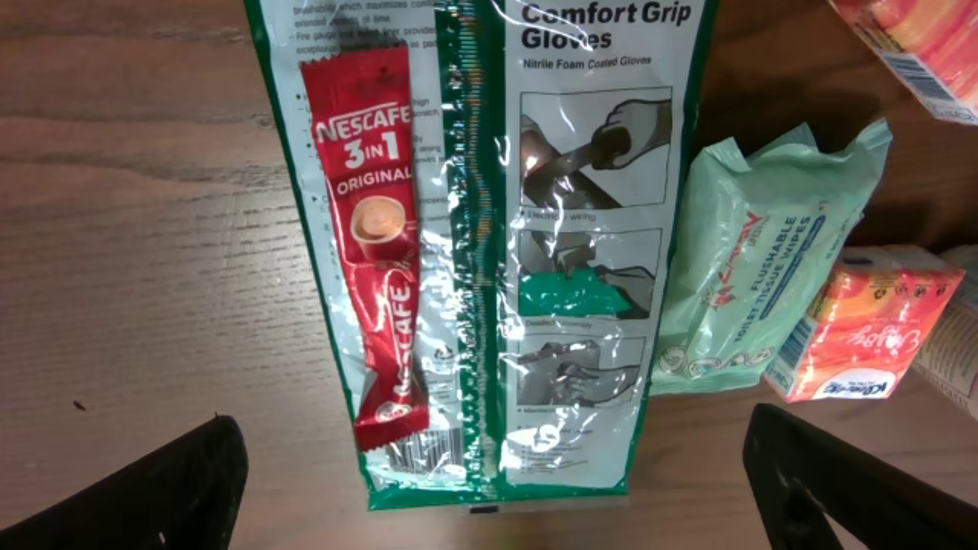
Operator: Need the left-right offset of the mint-green wipes pack near [764, 262] wrt the fingertips. No need to be exact.
Robot: Right: 10 cm.
Operator: I need to line up with the barcode. How far sideways? No need to be exact.
Robot: Left: 3 cm.
Operator: In 3D, how far are the fingertips from the orange-and-white tissue pack near [864, 330]? No need to be exact.
Robot: 20 cm.
Operator: How far does the hand need to go straight ahead to be even with the mint-green wipes pack near [764, 262]? No need to be exact.
Robot: 10 cm.
